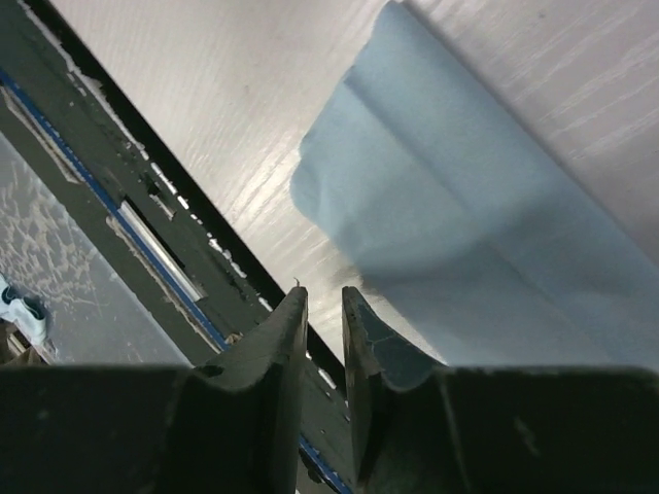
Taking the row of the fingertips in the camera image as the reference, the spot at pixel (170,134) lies above it.
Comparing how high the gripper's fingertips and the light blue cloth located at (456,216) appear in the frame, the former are lower.
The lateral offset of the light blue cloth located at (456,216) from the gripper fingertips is 3.8 centimetres to the right.
